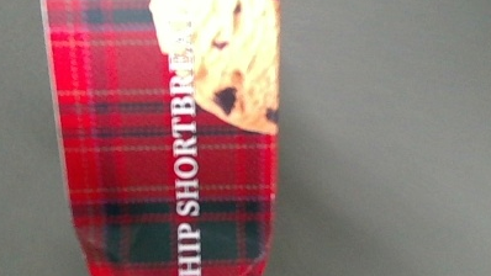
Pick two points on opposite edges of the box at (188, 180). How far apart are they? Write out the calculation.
Real size ≈ 3.6 cm
Edge pixels: (68, 194), (276, 171)
Size in the image = √((276 - 68)² + (194 - 171)²) = 209 px
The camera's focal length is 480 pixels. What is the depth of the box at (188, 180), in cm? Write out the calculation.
Depth = focal length · real size / size in the image = 480 · 3.6 / 209 = 8.3 cm
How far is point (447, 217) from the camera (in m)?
0.25
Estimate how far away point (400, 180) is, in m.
0.25
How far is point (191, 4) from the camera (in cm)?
7.5
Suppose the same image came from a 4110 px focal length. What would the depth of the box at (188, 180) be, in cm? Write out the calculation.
Depth = focal length · real size / size in the image = 4110 · 3.6 / 209 = 70.8 cm
